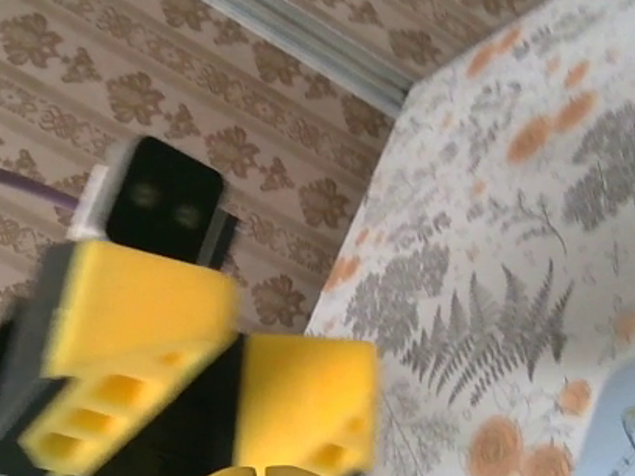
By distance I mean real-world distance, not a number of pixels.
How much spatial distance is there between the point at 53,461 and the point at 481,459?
274mm

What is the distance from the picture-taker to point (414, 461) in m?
0.397

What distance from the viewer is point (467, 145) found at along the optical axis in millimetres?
557

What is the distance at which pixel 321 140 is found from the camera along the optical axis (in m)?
0.813

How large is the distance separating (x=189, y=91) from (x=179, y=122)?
0.137 ft

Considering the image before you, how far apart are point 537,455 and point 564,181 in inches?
7.12

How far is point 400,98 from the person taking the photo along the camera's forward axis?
82.9 centimetres

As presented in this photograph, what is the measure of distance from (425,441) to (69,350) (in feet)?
1.072

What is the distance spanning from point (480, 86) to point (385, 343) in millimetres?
263

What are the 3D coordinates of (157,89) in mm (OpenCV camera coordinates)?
(-197, -183, 739)

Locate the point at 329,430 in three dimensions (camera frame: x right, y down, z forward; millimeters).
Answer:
(3, 48, 152)

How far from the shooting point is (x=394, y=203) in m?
0.640

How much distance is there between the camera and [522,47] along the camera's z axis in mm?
558

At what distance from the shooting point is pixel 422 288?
0.501m

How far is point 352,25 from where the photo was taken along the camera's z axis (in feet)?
2.543

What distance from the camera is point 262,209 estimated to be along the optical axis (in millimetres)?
773

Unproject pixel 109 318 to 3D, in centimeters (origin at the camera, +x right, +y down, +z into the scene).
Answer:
(-4.2, 1.6, 12.0)

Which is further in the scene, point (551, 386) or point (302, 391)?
point (551, 386)

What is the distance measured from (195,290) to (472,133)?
48.0 cm

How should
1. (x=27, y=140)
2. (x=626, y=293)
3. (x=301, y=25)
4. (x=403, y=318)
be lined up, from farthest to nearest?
(x=301, y=25)
(x=27, y=140)
(x=403, y=318)
(x=626, y=293)

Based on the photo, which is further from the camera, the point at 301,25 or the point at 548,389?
the point at 301,25

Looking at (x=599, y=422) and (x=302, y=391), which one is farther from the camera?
(x=599, y=422)

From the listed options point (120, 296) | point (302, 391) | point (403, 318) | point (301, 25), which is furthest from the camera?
point (301, 25)
